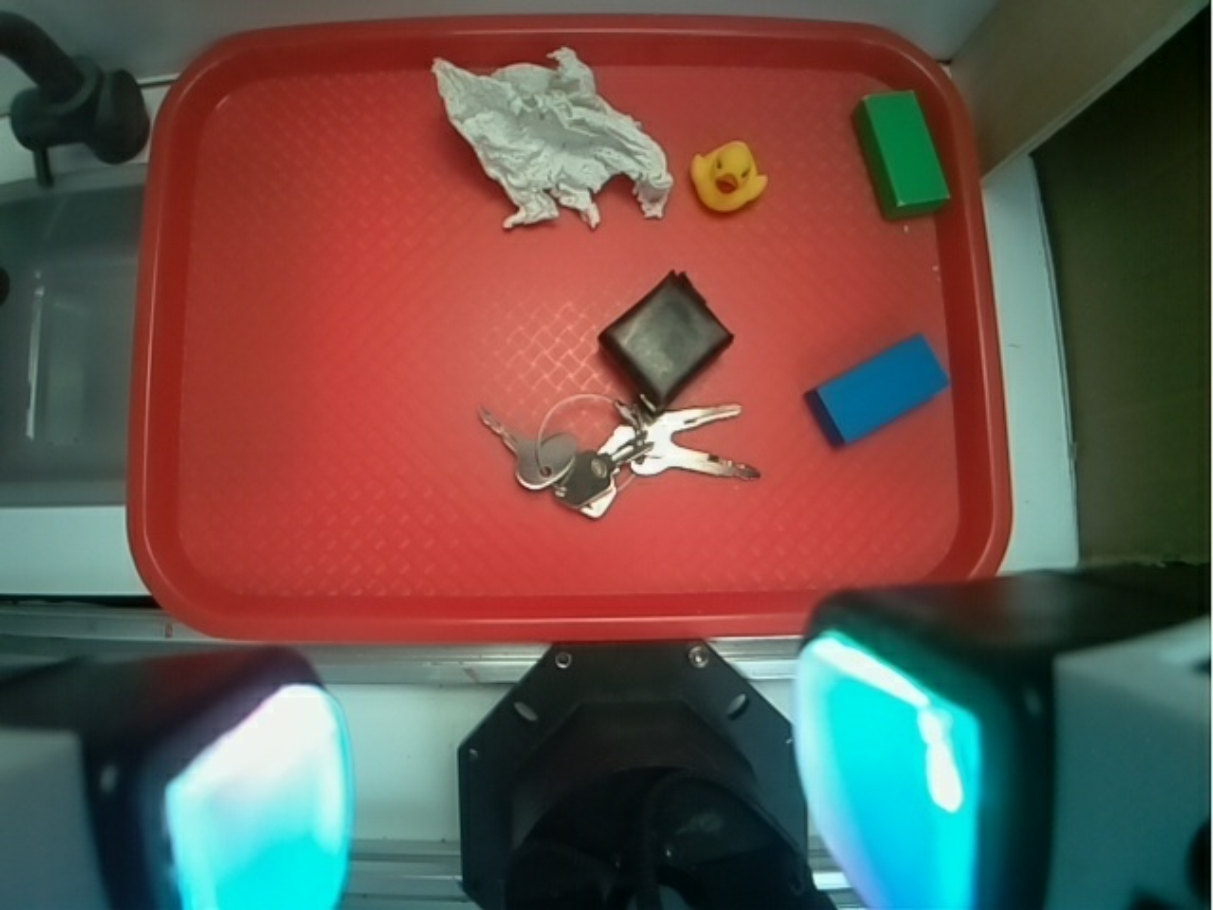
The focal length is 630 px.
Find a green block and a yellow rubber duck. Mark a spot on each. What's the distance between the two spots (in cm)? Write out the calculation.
Green block: pixel (899, 156), depth ≈ 30.0 cm
Yellow rubber duck: pixel (726, 179), depth ≈ 29.6 cm
Offset across the image ≈ 9.0 cm
Depth offset = 30.0 - 29.6 = 0.4 cm
Total distance = √(offset across the image² + depth offset²) = √(9.0² + 0.4²) = 9.0 cm
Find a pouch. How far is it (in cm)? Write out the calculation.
Location: (666, 340)
Edges: (626, 376), (707, 307)
Size in the image = √((707 - 626)² + (376 - 307)²) = 106 px
True size ≈ 4.8 cm
Distance = focal length × true size / size in the image = 630 × 4.8 / 106 = 28.5 cm
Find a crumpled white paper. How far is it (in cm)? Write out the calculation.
Location: (550, 139)
Edges: (547, 66), (560, 210)
Size in the image = √((560 - 547)² + (210 - 66)²) = 145 px
True size ≈ 7.0 cm
Distance = focal length × true size / size in the image = 630 × 7.0 / 145 = 30.4 cm
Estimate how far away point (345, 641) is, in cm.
28.2
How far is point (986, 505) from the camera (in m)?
0.287
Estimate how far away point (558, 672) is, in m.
0.276
